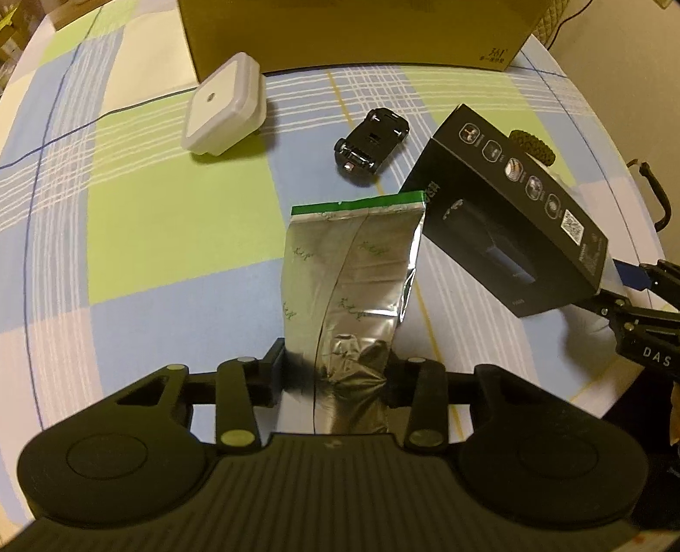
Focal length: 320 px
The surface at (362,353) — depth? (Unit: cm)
The surface at (362,353) sits about 11.9 centimetres away.
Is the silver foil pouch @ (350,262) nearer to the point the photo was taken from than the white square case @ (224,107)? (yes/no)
Yes
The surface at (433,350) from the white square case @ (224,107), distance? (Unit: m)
Roughly 0.199 metres in a straight line.
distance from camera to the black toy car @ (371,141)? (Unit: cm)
20.8 centimetres or so.
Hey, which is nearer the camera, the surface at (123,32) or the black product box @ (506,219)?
Pretty sure it's the black product box @ (506,219).
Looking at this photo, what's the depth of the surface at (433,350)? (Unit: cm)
Somewhere near 19.6 centimetres.
